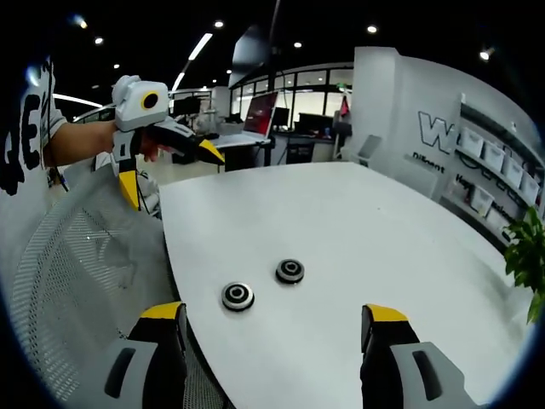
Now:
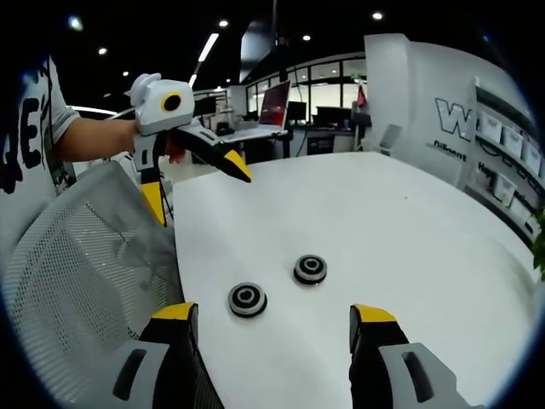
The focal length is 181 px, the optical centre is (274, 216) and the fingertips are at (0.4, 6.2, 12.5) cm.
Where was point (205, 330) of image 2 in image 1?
[201, 323]
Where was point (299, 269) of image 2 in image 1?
[280, 271]
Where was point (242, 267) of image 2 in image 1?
[227, 269]
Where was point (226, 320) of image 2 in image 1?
[219, 313]
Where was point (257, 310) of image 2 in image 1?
[246, 306]
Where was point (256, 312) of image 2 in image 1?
[245, 307]
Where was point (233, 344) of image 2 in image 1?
[227, 335]
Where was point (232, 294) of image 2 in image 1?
[224, 291]
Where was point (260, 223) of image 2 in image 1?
[243, 229]
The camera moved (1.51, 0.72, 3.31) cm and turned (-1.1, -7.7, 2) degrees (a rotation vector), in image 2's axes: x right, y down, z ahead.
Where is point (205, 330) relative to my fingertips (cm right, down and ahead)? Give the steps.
Same point in image 1: (201, 323)
Lens distortion: significant, but it mostly cancels in the depth
Without the rotation = (201, 323) rotated by (1.1, 7.7, -2) degrees = (232, 316)
Disparity in x = 232 - 205 = 27 px
Pixels from centre = 232 - 274 = -42 px
Depth = (focal length * move right - pixels from centre * move ahead) / disparity = (181 * 1.51 - (-42) * 3.31) / 27 = (273.31 - (-139.02)) / 27 = 412.33 / 27 = 15.3 cm
Right of the camera: about -7.2 cm
Down from the camera: about 11.9 cm
From the fingertips = (right, down, depth) - fingertips = (-7.2, 11.9, 15.3) - (0.4, 6.2, 12.5) = (-7.6, 5.7, 2.8) cm
Between the fingers? no
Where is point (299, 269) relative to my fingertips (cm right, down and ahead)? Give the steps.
Same point in image 1: (280, 271)
Lens distortion: small
Without the rotation = (280, 271) rotated by (1.1, 7.7, -2) degrees = (306, 267)
Disparity in x = 306 - 299 = 7 px, too small to triangulate
Depth: about 21.7 cm
Right of the camera: about 3.1 cm
Down from the camera: about 6.6 cm
From the fingertips = (right, down, depth) - fingertips = (3.1, 6.6, 21.7) - (0.4, 6.2, 12.5) = (2.7, 0.4, 9.2) cm
Between the fingers? no
